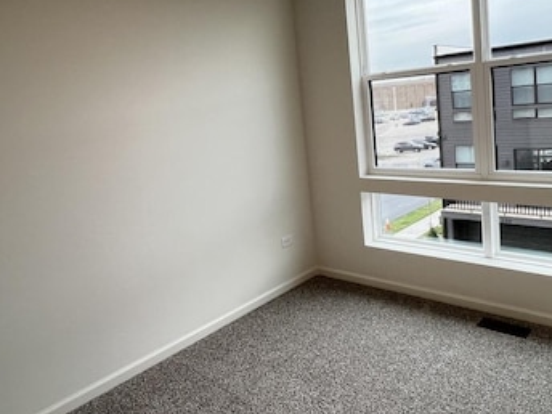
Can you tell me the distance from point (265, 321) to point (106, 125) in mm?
1767

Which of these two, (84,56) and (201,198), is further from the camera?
(201,198)

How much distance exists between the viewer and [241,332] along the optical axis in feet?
11.2

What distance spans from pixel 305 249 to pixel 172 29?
7.15ft

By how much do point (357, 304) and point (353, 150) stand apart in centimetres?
121

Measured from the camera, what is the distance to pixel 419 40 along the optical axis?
331 cm

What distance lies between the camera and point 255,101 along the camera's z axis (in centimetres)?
362

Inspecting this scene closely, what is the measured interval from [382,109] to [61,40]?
2.36 meters

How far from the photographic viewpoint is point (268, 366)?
297 cm

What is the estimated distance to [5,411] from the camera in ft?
8.51

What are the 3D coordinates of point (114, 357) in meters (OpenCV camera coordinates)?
(-0.95, 0.87, 2.98)

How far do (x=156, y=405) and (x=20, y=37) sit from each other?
2089 mm

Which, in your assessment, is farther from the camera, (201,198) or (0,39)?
(201,198)

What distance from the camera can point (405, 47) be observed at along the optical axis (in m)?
3.41

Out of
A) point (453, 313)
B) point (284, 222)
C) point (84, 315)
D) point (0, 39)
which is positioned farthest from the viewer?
point (284, 222)

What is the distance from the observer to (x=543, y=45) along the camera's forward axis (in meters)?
2.73

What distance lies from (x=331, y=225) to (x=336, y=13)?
5.90 feet

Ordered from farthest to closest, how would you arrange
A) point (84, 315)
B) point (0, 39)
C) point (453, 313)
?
point (453, 313) → point (84, 315) → point (0, 39)

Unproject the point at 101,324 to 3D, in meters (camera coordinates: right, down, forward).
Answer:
(-1.00, 0.67, 2.90)

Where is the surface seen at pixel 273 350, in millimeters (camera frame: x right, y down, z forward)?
(-2, 901, 3133)

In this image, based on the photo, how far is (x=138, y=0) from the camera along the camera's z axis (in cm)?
283

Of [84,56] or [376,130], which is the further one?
[376,130]

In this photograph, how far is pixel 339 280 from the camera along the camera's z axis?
4.15m
